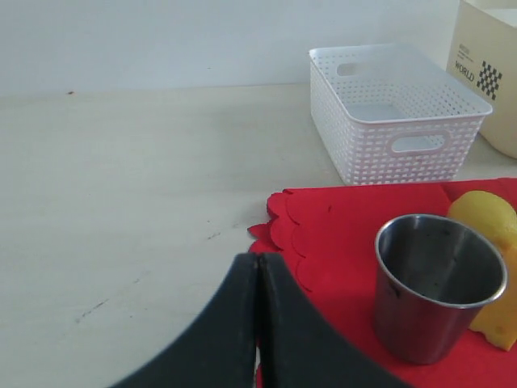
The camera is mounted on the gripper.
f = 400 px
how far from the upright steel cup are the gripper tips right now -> ~22.7 centimeters
